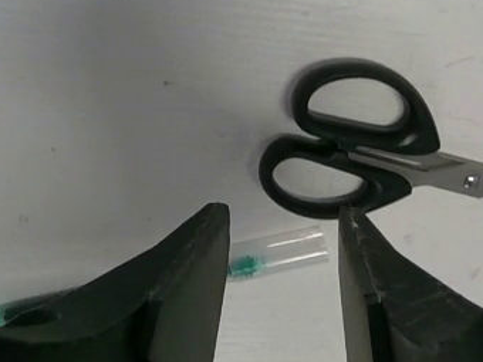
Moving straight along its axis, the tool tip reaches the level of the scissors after 2.1 inches.
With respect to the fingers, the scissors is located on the right.
